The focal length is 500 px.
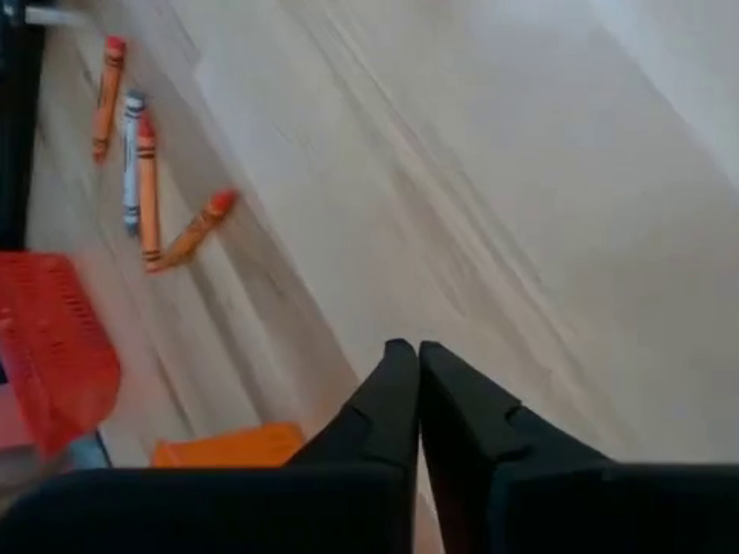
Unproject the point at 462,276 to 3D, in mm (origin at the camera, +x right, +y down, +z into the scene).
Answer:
(27, 0, 145)

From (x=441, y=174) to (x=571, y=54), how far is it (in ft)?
0.149

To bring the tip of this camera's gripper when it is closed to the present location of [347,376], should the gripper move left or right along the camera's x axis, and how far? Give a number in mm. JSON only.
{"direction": "left", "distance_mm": 21}

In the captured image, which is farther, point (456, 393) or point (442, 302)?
point (442, 302)

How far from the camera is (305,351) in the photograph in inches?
8.29

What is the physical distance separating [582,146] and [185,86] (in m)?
0.189

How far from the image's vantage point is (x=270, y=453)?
20.8cm

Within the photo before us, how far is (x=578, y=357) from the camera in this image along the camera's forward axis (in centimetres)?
12.5

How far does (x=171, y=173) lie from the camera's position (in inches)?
10.28

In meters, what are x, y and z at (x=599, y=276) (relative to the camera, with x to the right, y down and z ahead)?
(0.054, 0.000, 0.117)

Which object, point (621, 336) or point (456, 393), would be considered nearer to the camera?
point (456, 393)

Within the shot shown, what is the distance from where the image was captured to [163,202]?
0.277 m

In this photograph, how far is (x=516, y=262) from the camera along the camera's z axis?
131 millimetres

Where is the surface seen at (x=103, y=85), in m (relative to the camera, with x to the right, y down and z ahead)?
(-0.151, -0.109, 0.283)

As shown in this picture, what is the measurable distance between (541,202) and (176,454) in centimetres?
15.9

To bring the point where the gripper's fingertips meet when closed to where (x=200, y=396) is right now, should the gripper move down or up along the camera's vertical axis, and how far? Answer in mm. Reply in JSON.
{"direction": "down", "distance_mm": 53}

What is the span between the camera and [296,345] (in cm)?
21.5

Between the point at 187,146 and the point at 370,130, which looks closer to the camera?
the point at 370,130

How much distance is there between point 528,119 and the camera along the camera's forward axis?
0.120 meters

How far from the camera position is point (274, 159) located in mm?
196

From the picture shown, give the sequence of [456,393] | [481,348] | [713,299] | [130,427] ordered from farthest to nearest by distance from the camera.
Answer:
[130,427], [481,348], [713,299], [456,393]

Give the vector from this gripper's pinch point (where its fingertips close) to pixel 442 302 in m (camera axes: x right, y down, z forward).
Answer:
(0.010, -0.011, 0.043)

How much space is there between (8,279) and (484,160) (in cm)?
41.2

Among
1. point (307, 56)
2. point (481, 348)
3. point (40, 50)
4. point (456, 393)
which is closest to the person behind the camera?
point (456, 393)

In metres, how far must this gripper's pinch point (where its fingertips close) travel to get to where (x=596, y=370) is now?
0.046

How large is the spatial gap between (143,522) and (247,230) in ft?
0.636

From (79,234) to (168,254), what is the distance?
17.1cm
